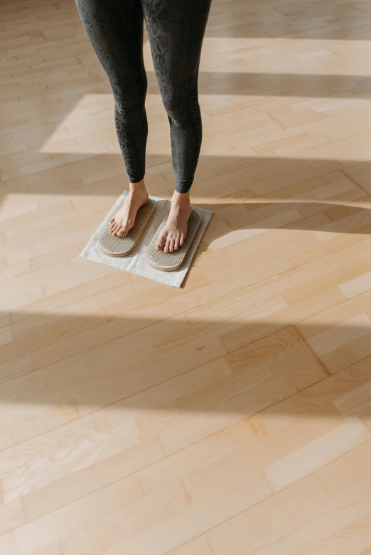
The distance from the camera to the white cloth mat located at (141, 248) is 1.82 metres.
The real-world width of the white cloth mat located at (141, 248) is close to 0.41 metres.
